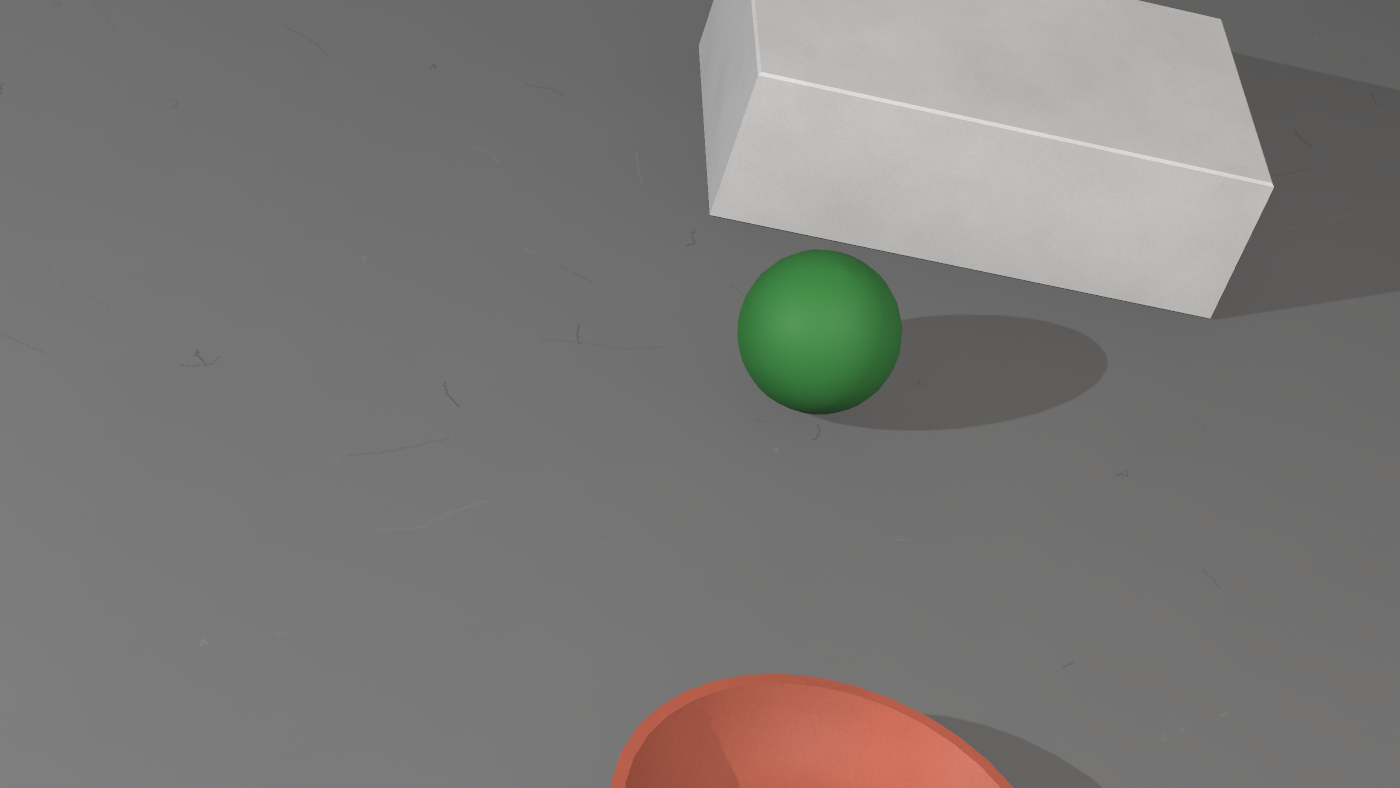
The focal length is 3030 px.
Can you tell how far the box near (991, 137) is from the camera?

Around 838 millimetres.

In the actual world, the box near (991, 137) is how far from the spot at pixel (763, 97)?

Roughly 65 millimetres.

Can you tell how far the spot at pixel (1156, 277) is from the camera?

The camera is 871 millimetres from the spot at pixel (1156, 277).

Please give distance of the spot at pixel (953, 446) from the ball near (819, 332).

approx 59 millimetres

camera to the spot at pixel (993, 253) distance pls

863 millimetres.

